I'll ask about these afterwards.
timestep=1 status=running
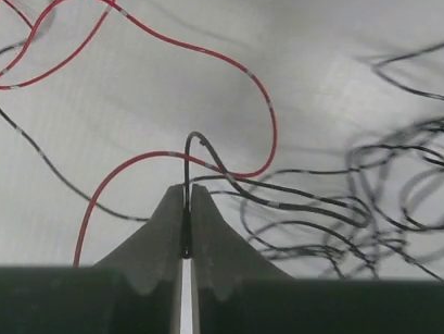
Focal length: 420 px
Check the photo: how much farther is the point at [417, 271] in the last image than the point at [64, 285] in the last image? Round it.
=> Close to 7 inches.
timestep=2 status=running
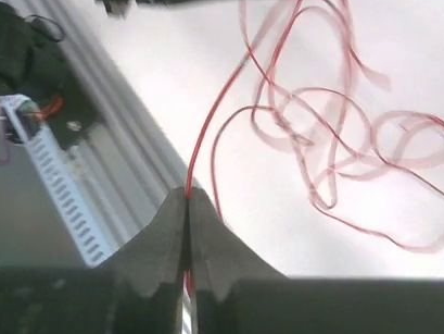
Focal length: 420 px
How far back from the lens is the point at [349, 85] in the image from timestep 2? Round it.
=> The camera is 16 inches from the point at [349, 85] in the image from timestep 2.
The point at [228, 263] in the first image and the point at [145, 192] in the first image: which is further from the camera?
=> The farther one is the point at [145, 192] in the first image.
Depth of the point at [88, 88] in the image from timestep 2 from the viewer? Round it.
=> It's roughly 21 inches from the lens.
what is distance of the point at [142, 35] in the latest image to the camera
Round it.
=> I'd say 20 inches.
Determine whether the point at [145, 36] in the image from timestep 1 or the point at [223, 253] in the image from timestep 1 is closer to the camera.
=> That's the point at [223, 253] in the image from timestep 1.
